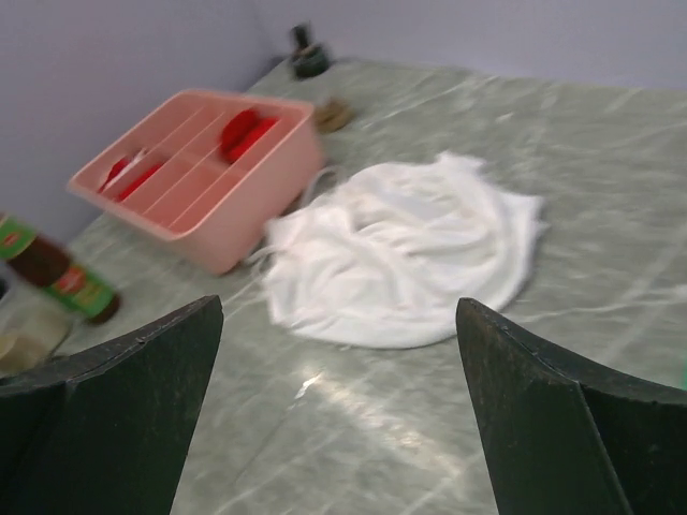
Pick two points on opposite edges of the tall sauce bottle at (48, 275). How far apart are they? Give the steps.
Physical size ~ 4.7 cm
Edge pixels: (40, 289), (65, 251)
Apparent size = sqrt((65 - 40)**2 + (289 - 251)**2) = 45 px
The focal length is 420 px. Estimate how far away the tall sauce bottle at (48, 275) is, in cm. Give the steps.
Depth = focal length * physical size / apparent size = 420 * 4.7 / 45 = 43.9 cm
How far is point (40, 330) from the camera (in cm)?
49.5
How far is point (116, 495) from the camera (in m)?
0.086
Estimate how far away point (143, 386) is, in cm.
9.6
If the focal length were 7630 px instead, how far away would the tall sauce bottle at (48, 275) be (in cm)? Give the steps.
Depth = focal length * physical size / apparent size = 7630 * 4.7 / 45 = 796.9 cm
